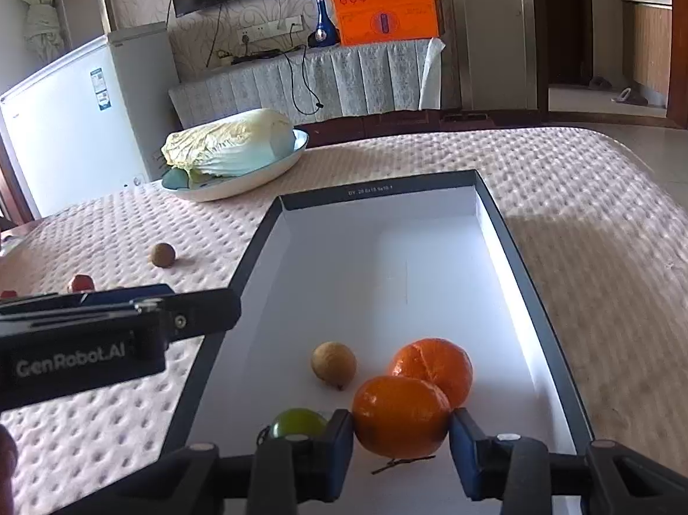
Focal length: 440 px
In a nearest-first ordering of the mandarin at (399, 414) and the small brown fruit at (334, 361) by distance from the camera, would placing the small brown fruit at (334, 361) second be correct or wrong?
correct
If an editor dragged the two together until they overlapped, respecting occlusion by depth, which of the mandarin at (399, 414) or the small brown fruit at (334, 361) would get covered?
the small brown fruit
